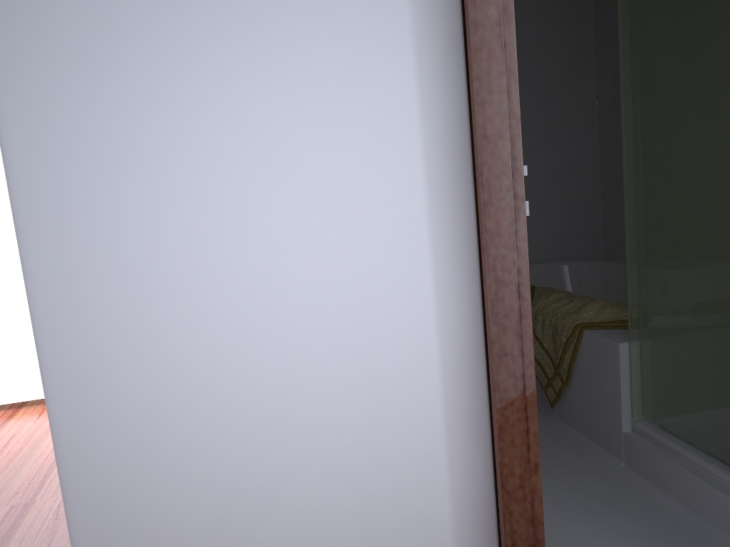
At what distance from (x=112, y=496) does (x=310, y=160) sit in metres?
0.64

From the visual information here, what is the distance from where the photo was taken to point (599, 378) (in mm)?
2360

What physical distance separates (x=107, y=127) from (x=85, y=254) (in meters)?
0.20

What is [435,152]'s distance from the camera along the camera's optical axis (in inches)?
42.5

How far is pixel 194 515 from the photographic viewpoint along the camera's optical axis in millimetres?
1074

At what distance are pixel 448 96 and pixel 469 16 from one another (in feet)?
0.43

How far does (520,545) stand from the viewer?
115 cm

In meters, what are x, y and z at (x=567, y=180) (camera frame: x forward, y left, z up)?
(4.00, -1.28, 0.59)

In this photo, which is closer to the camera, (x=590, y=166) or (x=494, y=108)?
(x=494, y=108)

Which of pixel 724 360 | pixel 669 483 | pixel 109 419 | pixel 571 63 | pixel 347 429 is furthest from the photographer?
pixel 571 63

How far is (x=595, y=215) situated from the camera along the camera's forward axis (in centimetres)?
407

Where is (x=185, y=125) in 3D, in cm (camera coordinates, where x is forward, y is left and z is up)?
(99, 28, 23)

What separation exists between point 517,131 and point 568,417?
74.1 inches

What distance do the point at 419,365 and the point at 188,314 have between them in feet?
1.34

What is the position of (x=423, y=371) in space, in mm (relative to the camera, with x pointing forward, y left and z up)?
(1127, -105, -175)

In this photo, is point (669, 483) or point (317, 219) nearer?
point (317, 219)

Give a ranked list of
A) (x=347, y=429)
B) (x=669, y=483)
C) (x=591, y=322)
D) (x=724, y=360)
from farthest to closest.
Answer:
(x=591, y=322)
(x=669, y=483)
(x=724, y=360)
(x=347, y=429)

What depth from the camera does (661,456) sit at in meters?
2.05

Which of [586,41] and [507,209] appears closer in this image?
[507,209]

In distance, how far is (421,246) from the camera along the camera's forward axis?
1097 mm

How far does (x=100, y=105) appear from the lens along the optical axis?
3.16 feet

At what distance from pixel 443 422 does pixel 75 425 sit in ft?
2.04

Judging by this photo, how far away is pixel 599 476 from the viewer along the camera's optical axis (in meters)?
2.20
